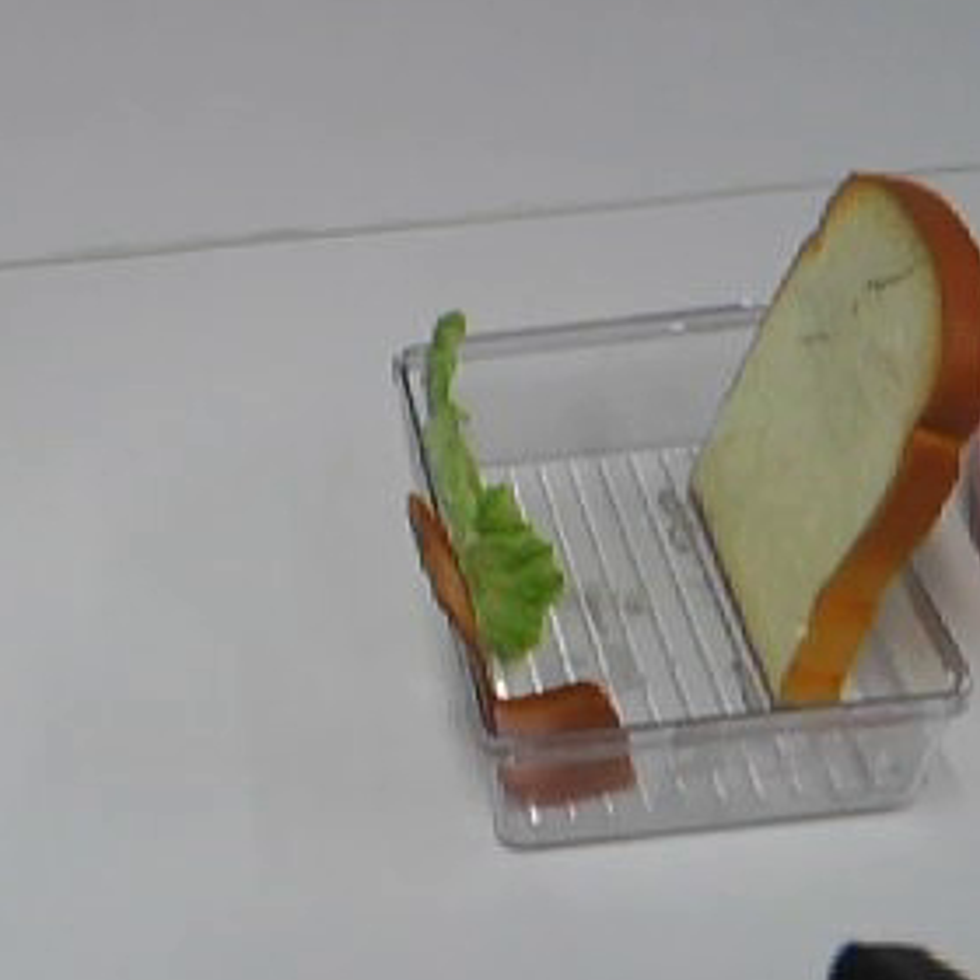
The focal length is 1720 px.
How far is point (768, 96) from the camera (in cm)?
80.4
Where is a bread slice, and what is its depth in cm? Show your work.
Pixel: (862, 386)
Edge pixels: (748, 633), (950, 209)
Span in pixels = √((950 − 748)² + (633 − 209)²) = 470 px
Physical span ≈ 13.8 cm
Depth = focal length × physical span / span in pixels = 1720 × 13.8 / 470 = 50.5 cm
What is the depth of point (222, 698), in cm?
54.9
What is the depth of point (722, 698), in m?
0.535
